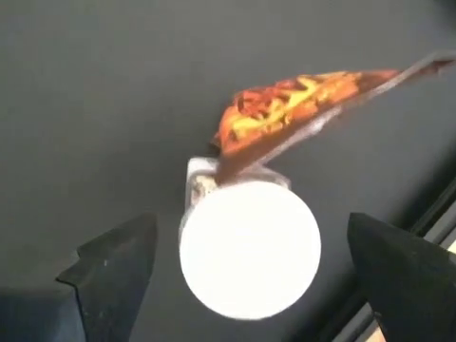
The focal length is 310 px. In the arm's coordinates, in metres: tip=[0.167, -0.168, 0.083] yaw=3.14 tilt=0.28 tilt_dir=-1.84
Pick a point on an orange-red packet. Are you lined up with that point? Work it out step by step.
Orange-red packet: at (263, 137)
Going straight down, the gripper lands at: (251, 225)
Gap right in the picture ≈ 0.001 m
Gap up in the picture ≈ 0.031 m
Picture right, in the arm's axes = (cos(yaw), sin(yaw)) = (cos(3.14), sin(3.14)) = (-1.000, 0.002)
Picture up, in the arm's axes = (-sin(yaw), cos(yaw)) = (-0.002, -1.000)
Move = gap right * picture right + gap up * picture up = 0.001 * (-1.000, 0.002) + 0.031 * (-0.002, -1.000) = (-0.001, -0.031) m
Goal = tip + move = (0.167, -0.168) + (-0.001, -0.031) = (0.166, -0.199) m
Distance to move = sqrt((-0.001)^2 + (-0.031)^2) = 0.031 m
Lined up (within 0.02 m)? 0.031 >= 0.02, so no
